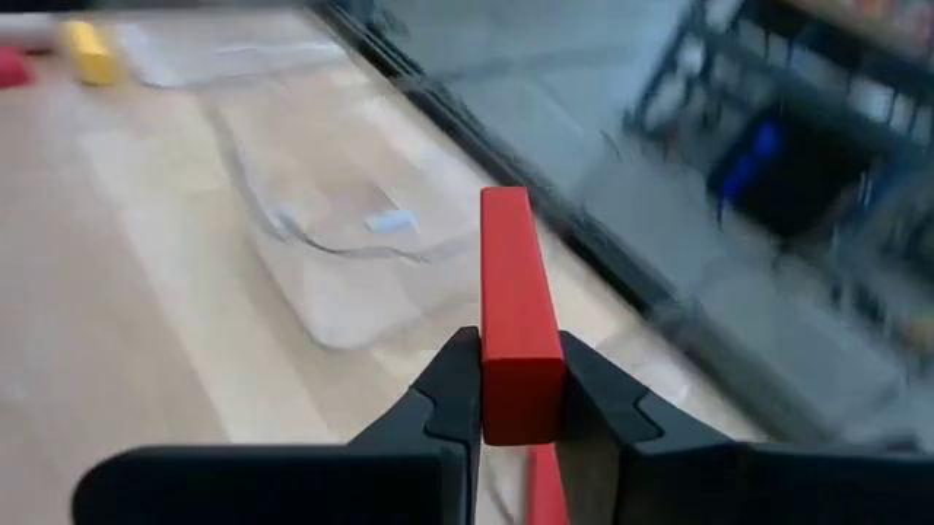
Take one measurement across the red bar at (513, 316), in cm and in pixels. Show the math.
Real size ≈ 1.4 cm
Edge pixels: (482, 316), (553, 316)
Size in pixels = 553 - 482 = 71 px
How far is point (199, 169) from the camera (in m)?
0.382
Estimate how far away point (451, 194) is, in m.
0.440
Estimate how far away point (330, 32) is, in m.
0.590
